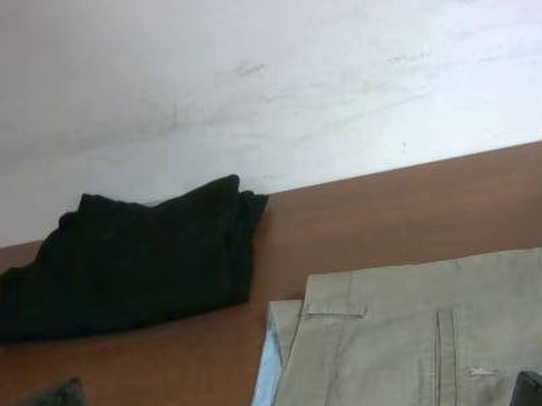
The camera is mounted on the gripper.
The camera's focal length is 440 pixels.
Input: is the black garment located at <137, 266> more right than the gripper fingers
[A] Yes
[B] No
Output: [B]
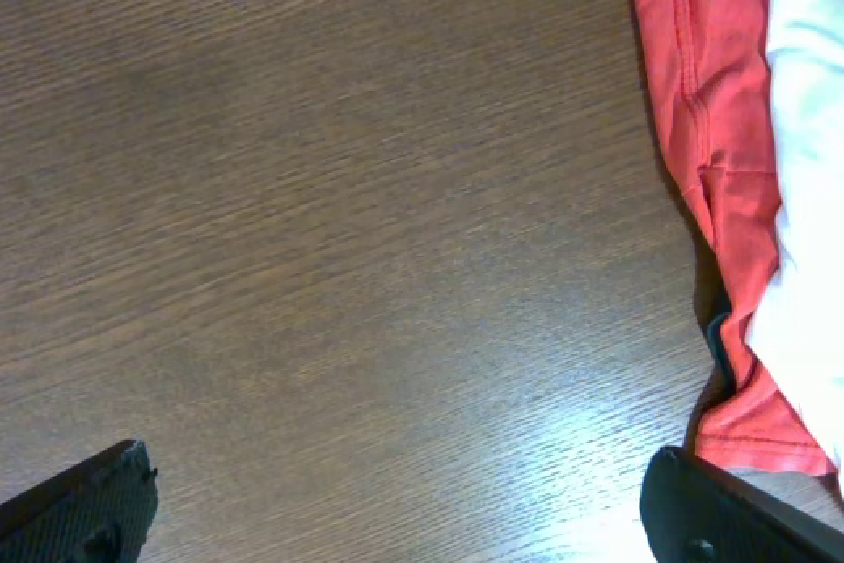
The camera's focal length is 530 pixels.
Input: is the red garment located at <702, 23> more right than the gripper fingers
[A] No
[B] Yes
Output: [B]
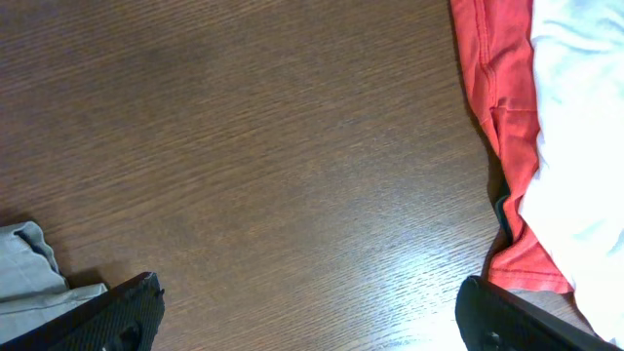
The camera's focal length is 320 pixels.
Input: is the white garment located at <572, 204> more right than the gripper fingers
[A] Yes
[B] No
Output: [A]
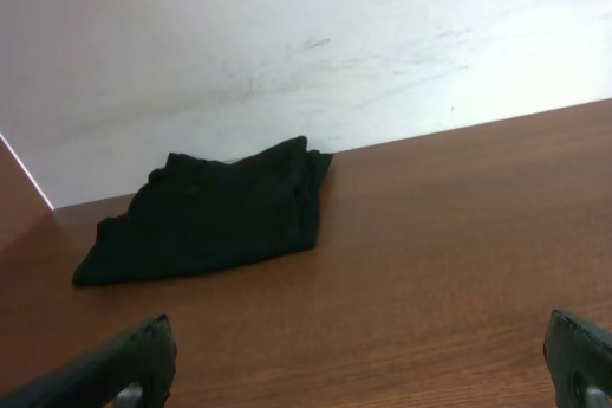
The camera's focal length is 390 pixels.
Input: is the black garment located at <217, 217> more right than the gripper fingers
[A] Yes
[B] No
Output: [B]
